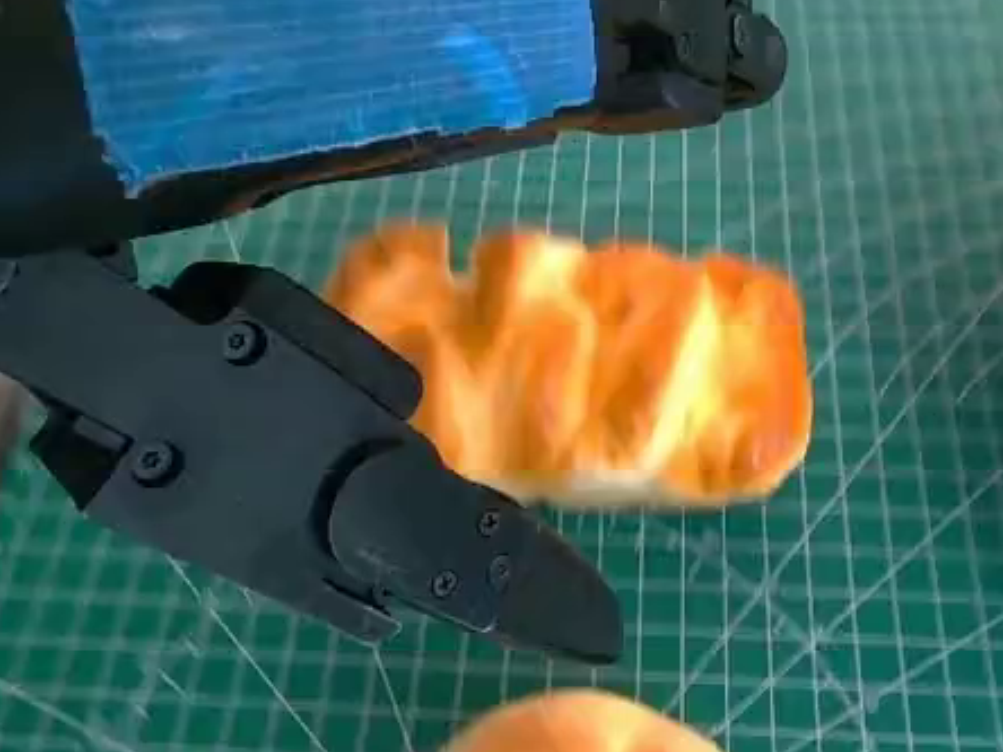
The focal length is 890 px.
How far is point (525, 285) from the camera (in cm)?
18.8
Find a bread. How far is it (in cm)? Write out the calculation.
Pixel: (611, 376)
Edges: (558, 502), (577, 243)
Apparent size = √((577 - 558)² + (502 - 243)²) = 260 px
Physical size ≈ 5.6 cm
Depth = focal length · physical size / apparent size = 890 · 5.6 / 260 = 19.2 cm
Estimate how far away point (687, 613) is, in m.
0.20
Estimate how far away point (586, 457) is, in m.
0.18
